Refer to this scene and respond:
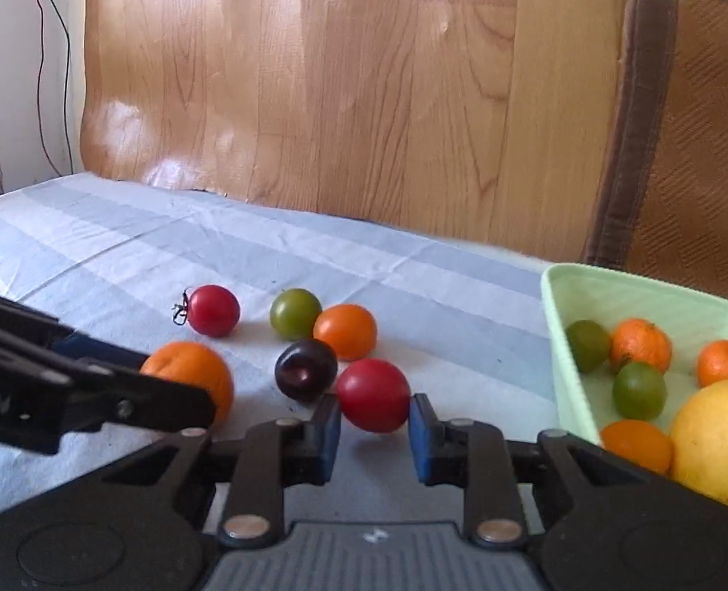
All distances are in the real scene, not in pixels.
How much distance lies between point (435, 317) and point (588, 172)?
192 mm

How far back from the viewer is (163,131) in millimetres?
513

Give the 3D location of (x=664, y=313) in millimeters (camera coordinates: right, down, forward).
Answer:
(181, 10, 213)

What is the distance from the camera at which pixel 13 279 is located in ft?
0.876

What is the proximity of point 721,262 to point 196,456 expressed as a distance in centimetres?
39.5

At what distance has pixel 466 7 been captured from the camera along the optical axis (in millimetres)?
300

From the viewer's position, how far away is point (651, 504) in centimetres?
5.2

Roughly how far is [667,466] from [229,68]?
52.9 cm

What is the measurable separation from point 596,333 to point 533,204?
0.597ft

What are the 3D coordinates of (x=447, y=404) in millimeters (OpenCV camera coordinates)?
(39, 51, 194)

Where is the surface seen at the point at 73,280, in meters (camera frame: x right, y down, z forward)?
(-0.221, -0.013, 0.272)

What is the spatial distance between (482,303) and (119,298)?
0.249 meters

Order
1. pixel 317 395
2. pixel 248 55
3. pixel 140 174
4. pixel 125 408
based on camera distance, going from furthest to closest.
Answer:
pixel 140 174 → pixel 248 55 → pixel 317 395 → pixel 125 408

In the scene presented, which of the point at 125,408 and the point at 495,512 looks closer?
the point at 495,512

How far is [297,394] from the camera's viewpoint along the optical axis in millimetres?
180

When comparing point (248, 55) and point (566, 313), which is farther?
point (248, 55)

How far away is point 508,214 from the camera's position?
36.8cm

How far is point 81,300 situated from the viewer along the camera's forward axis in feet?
0.816

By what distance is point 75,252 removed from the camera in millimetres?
315

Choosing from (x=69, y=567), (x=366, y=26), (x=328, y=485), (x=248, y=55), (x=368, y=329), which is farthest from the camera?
(x=248, y=55)

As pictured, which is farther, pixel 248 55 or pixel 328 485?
pixel 248 55

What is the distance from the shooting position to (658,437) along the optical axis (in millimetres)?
134

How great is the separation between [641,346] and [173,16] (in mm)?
607
